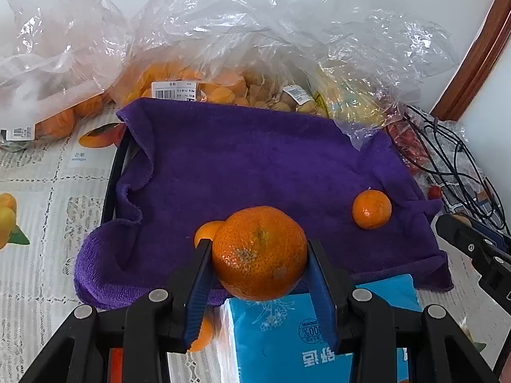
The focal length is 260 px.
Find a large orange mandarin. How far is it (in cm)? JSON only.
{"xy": [259, 249], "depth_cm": 9.8}
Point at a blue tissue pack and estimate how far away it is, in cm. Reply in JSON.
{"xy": [281, 373], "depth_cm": 11.4}
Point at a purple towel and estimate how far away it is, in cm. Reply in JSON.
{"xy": [205, 162], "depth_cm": 26.7}
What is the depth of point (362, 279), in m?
0.18
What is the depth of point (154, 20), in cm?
14.8
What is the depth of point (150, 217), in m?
0.21
